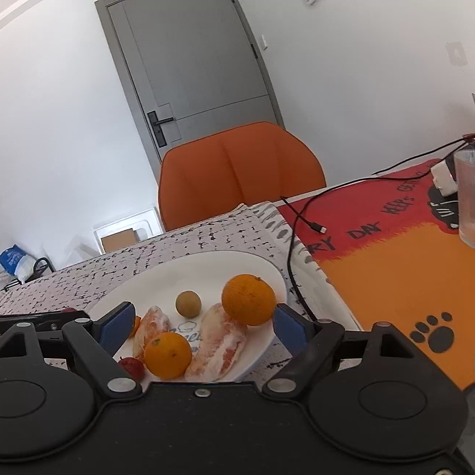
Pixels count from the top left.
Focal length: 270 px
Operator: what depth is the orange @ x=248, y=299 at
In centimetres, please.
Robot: Somewhere near 19.3 cm.
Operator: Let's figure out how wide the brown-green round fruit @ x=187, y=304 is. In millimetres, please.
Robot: About 26 mm, judging by the image.
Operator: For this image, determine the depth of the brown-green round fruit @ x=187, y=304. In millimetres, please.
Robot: Depth: 262 mm.
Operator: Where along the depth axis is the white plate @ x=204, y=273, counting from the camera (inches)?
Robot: The camera is 11.9 in from the white plate @ x=204, y=273.
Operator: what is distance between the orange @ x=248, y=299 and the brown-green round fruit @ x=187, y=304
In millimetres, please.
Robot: 86 mm or so.
